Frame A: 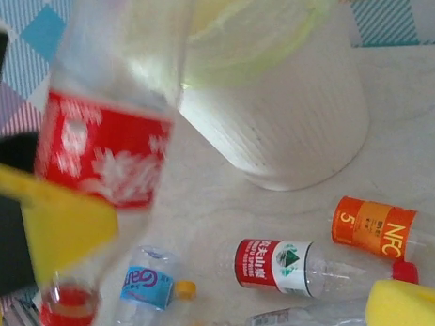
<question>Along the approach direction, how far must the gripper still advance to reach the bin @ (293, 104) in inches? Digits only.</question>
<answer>13.0</answer>
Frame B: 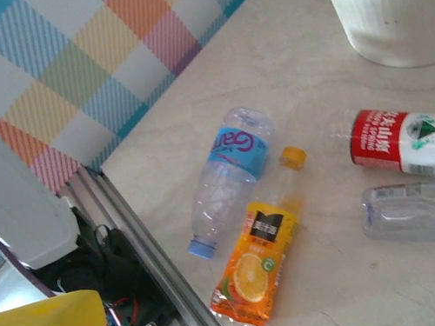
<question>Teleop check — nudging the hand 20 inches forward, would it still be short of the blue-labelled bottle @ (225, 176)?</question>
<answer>No</answer>
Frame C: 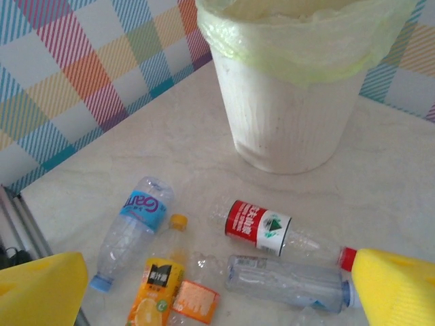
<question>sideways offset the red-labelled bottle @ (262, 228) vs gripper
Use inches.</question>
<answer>right 2.7</answer>
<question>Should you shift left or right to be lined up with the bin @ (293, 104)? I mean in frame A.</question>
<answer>right</answer>
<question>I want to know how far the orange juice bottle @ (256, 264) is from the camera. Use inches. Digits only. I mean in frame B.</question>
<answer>13.8</answer>
